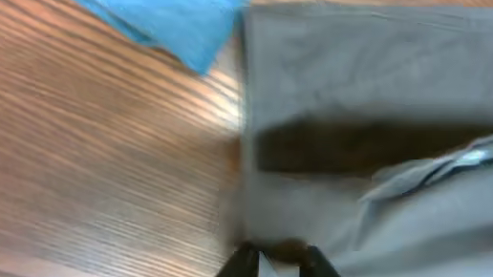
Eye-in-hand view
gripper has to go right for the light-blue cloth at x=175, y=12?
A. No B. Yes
A. No
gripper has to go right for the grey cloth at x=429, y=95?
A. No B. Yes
B. Yes
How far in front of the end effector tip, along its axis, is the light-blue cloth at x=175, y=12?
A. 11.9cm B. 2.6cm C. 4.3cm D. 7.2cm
A. 11.9cm
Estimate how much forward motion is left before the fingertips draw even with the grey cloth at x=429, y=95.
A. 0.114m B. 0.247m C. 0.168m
C. 0.168m
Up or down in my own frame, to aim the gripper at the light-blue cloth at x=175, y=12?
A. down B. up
B. up
